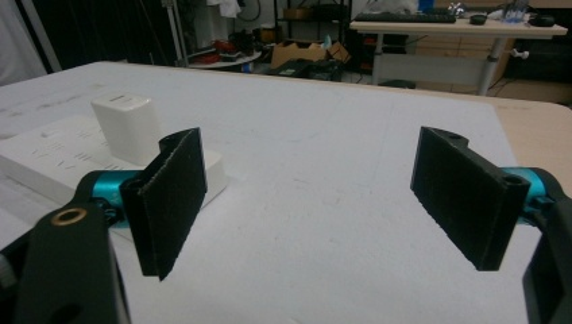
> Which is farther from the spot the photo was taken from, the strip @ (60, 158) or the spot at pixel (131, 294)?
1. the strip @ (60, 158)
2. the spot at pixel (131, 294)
1. the strip @ (60, 158)
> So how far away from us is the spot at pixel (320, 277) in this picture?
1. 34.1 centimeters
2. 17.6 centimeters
2. 17.6 centimeters
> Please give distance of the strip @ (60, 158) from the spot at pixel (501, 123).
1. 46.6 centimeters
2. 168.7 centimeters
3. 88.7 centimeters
1. 46.6 centimeters
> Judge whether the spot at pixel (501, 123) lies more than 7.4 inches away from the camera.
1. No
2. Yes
2. Yes
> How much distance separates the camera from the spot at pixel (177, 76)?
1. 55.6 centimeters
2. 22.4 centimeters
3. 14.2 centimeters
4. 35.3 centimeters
1. 55.6 centimeters
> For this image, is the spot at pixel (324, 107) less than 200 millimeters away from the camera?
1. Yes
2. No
2. No
